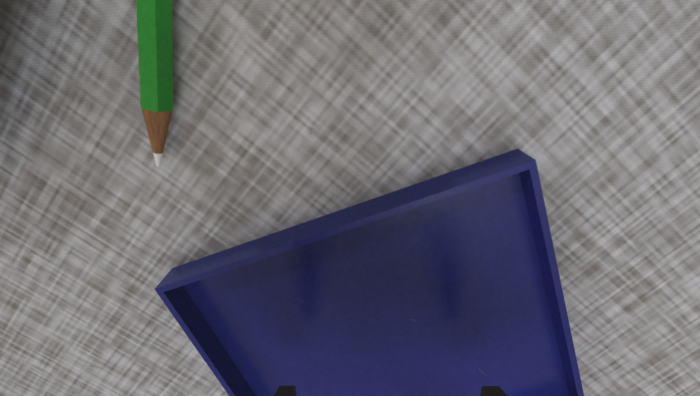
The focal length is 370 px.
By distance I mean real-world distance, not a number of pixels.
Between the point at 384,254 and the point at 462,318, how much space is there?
4.1cm

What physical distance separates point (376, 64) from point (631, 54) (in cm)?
7.3

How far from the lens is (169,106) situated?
0.108 m

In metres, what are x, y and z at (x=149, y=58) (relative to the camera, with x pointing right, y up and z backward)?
(-0.055, 0.038, -0.100)

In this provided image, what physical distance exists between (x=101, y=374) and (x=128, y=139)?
0.356 ft

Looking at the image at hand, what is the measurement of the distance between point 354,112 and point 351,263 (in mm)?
53

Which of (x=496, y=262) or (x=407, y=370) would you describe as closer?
(x=496, y=262)

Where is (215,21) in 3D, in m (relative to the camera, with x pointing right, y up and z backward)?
(-0.038, 0.050, -0.104)

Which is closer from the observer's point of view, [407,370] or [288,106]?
[288,106]

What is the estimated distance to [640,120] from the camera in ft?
0.369

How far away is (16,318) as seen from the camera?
147 millimetres

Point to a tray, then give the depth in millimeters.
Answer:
[392, 296], 135 millimeters

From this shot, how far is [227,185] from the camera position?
0.123 metres

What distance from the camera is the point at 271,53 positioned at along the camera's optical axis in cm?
10.7

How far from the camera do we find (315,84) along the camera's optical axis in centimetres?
11.0

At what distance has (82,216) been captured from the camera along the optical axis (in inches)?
5.07

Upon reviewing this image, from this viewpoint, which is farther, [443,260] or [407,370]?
[407,370]

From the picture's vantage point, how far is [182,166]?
0.121m
